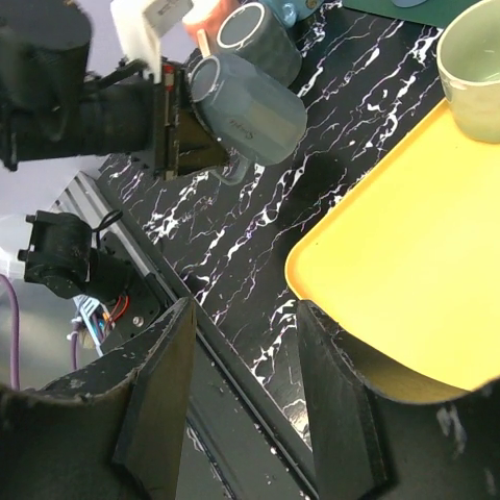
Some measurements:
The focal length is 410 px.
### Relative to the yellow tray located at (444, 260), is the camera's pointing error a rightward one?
no

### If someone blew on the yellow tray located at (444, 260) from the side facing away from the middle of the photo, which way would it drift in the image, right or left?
left

